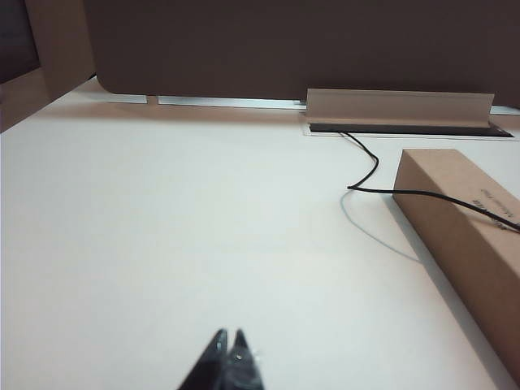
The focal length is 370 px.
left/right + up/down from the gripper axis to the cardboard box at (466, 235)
Right by 6.9 inches, down by 3.9 inches

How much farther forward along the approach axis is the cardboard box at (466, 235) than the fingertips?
7.6 inches

